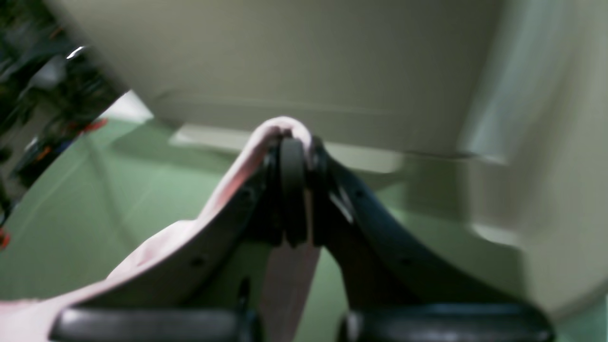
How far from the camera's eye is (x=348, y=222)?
0.247 feet

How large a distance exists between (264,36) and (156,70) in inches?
10.31

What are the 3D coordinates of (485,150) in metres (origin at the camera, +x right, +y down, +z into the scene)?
(0.327, -0.038, 0.470)

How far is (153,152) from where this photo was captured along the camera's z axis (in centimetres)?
58.5

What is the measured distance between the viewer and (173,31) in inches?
16.98

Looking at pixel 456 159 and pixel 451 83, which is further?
pixel 456 159

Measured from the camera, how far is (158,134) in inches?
24.43

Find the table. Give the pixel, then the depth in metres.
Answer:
(96,191), 0.536 metres

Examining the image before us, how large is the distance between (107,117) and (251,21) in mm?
543

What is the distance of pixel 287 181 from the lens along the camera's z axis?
95mm

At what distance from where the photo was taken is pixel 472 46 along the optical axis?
334mm

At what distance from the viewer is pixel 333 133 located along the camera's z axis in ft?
1.67

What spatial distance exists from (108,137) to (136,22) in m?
0.33

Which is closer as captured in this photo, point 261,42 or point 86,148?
point 261,42

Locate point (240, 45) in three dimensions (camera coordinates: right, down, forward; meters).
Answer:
(-0.104, -0.202, 0.418)

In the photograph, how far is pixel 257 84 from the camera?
468mm

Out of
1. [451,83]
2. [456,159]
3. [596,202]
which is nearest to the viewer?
[596,202]

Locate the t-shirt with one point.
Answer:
[229,185]

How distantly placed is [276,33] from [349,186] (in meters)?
0.37
